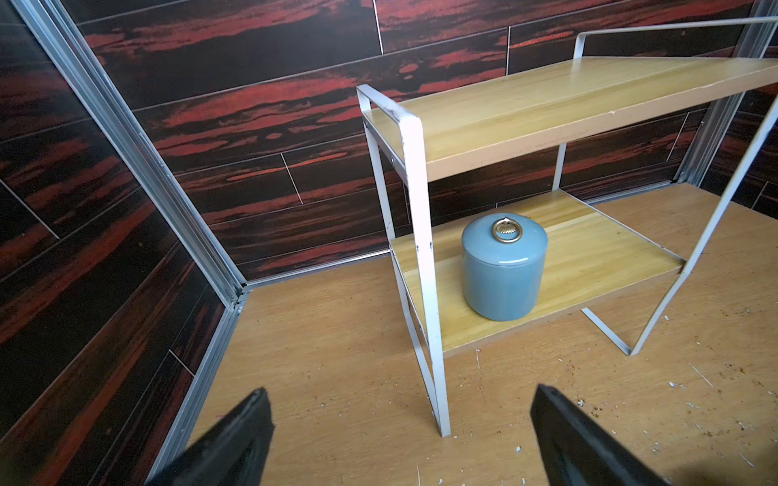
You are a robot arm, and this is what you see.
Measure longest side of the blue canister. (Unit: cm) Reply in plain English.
About 9.6 cm.

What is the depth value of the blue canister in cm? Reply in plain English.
It's about 22.8 cm away.

